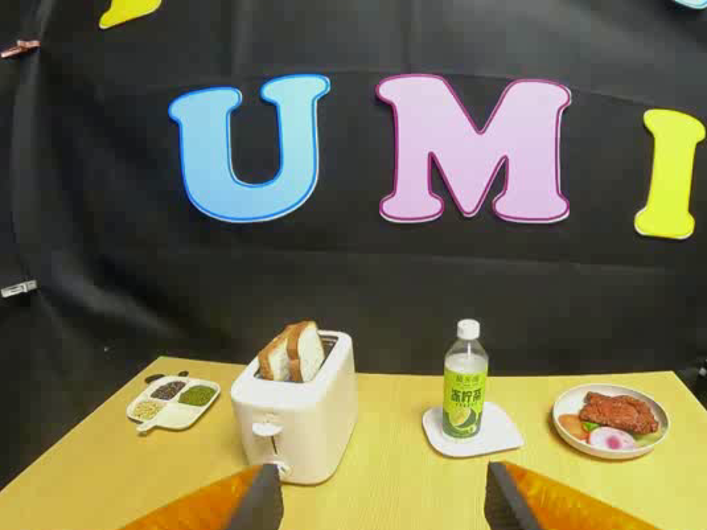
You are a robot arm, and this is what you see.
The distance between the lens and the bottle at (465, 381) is 557 mm.
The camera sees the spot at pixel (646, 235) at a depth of 742 mm.
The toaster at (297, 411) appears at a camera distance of 488 mm.
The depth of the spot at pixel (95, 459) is 568 mm.
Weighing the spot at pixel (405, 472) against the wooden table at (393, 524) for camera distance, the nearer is the wooden table at (393, 524).
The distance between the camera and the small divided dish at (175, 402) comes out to 750 mm.
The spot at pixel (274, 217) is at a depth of 862 mm.
